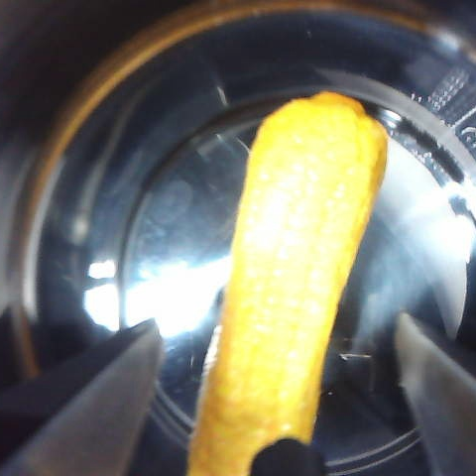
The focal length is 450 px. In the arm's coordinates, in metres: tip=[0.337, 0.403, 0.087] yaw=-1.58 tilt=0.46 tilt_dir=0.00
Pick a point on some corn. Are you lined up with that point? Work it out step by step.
Corn: at (297, 269)
Spot straight below the gripper: (280, 322)
Error right in the image ≈ 0.004 m
Error up in the image ≈ 0.016 m
Image right, in the arm's axes = (cos(yaw), sin(yaw)) = (cos(-1.58), sin(-1.58)) = (-0.009, -1.000)
Image up, in the arm's axes = (-sin(yaw), cos(yaw)) = (1.000, -0.009)
Move = error right · image right + error up · image up = 0.004 · (-0.009, -1.000) + 0.016 · (1.000, -0.009) = (0.016, -0.004) m
New position = tip + move = (0.337, 0.403) + (0.016, -0.004) = (0.353, 0.399) m
Length of the move = √(0.016² + (-0.004)²) = 0.016 m
Lined up (within 0.02 m)? 0.016 < 0.02, so yes
